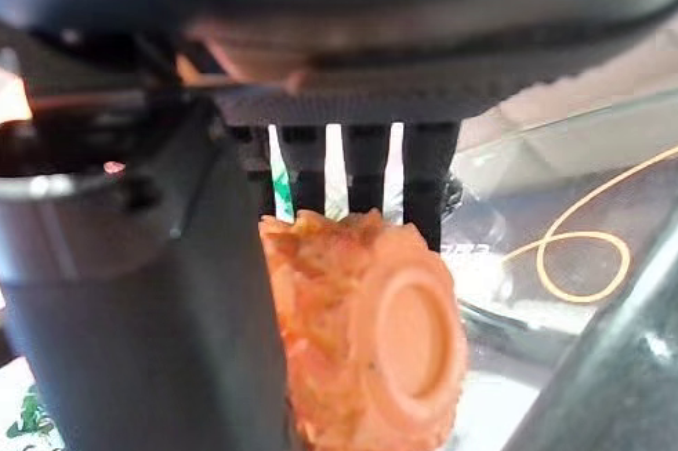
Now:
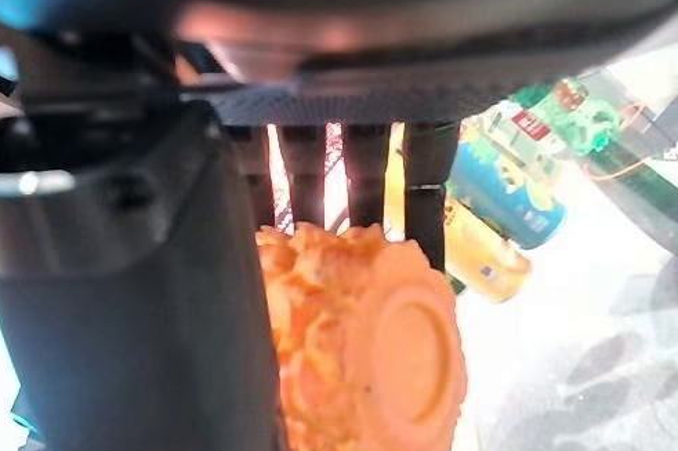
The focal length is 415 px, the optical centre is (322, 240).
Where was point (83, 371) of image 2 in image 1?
moved
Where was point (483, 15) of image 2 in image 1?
on the gripper
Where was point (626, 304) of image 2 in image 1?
hidden
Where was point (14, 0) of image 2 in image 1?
on the gripper
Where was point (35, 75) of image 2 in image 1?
on the gripper
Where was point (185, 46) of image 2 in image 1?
on the gripper
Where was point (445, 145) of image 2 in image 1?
on the gripper
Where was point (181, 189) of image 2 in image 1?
on the gripper
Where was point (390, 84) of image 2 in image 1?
on the gripper
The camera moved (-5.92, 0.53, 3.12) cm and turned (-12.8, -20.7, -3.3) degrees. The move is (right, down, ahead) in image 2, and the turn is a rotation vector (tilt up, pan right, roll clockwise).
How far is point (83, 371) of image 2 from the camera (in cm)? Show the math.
Match in image 1: it moved, so can't triangulate
Depth ~ 5.3 cm
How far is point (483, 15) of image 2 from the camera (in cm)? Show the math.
Match in image 1: it moves with the camera, so can't triangulate
Depth ~ 4.6 cm
